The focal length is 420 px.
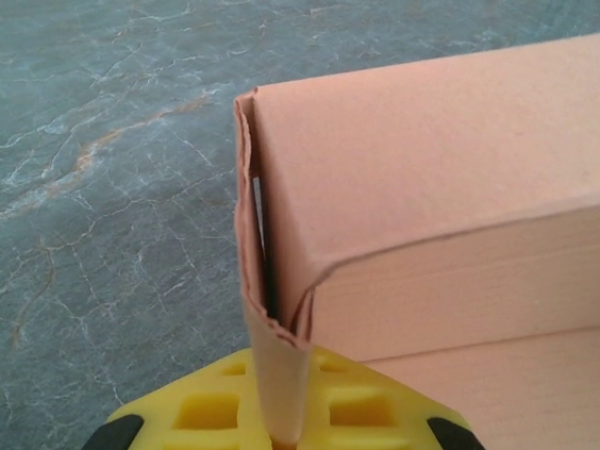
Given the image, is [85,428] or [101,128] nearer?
[85,428]

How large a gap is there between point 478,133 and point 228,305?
109mm

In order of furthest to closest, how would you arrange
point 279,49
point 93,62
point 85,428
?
point 279,49 → point 93,62 → point 85,428

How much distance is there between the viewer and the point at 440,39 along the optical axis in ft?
1.050

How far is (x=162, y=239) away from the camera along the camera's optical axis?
165mm

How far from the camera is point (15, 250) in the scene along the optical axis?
0.151 meters

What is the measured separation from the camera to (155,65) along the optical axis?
24.2 cm

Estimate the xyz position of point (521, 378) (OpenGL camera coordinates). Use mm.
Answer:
(73, -51, -143)

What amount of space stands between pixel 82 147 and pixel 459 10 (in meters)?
0.332

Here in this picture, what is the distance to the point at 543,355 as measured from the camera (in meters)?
0.147

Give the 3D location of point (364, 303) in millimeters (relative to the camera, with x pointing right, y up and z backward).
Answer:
(19, -24, -127)

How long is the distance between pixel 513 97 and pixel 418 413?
55mm

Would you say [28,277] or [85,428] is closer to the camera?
[85,428]

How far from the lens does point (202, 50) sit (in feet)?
0.854

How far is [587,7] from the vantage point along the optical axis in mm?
412

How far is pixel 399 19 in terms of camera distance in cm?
33.3

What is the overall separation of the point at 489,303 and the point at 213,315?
93 mm

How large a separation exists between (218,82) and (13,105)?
10.7 cm

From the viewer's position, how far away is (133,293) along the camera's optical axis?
5.83 inches

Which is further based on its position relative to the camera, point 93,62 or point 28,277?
point 93,62

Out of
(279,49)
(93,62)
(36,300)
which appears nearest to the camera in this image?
(36,300)

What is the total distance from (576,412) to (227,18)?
294mm

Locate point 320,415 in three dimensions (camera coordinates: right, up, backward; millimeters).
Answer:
(3, -29, -65)
